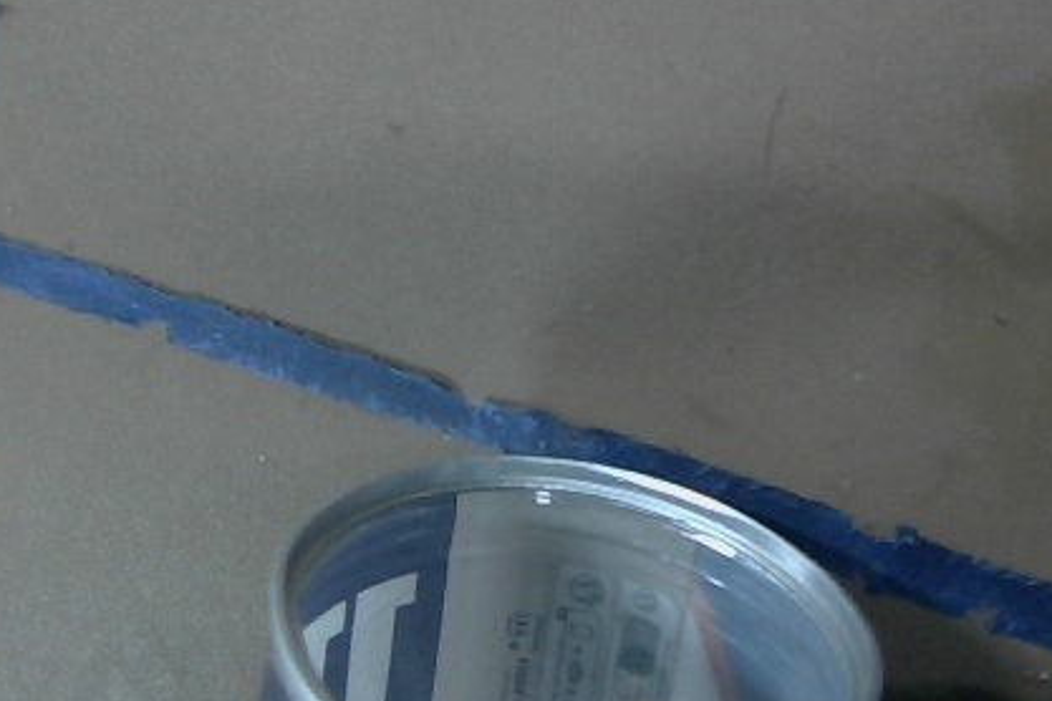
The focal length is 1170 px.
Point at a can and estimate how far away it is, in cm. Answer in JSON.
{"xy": [508, 621], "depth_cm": 16.6}
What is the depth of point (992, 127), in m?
0.16
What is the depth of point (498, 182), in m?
0.18
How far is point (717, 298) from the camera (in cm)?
17.3
